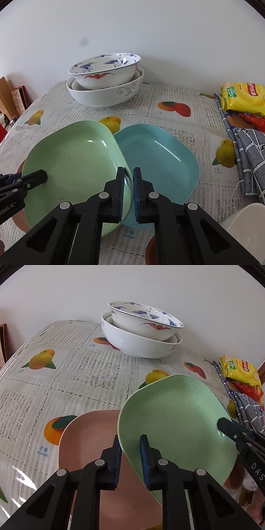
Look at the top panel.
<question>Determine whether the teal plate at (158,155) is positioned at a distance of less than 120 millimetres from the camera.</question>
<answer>no</answer>
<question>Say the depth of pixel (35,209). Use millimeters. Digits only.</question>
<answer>99</answer>
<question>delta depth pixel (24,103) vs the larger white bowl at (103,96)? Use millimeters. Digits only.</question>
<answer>284</answer>
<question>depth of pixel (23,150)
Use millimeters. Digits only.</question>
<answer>209</answer>
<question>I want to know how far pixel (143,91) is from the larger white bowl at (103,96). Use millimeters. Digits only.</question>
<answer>148</answer>
